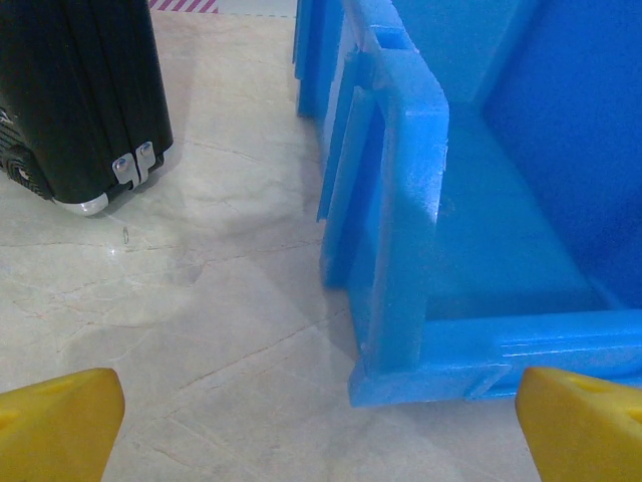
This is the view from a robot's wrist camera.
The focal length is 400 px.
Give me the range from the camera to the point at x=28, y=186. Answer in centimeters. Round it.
17 centimeters
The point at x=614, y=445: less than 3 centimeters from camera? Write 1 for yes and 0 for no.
0
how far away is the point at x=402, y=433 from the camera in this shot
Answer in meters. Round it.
0.15 meters
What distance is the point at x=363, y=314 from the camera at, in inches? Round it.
6 inches
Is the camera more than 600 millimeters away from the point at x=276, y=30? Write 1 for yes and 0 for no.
0
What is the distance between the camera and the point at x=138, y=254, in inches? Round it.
7 inches
